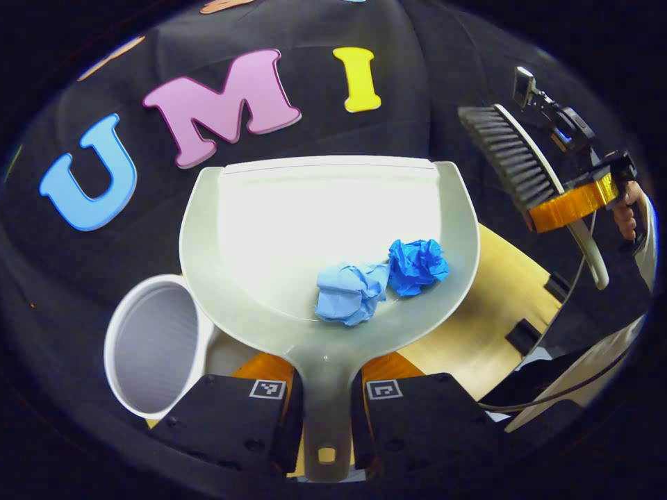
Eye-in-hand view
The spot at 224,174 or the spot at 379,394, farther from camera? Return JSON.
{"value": "spot at 224,174"}

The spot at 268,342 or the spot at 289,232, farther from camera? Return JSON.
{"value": "spot at 289,232"}

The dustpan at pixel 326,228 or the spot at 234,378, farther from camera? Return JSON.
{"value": "dustpan at pixel 326,228"}

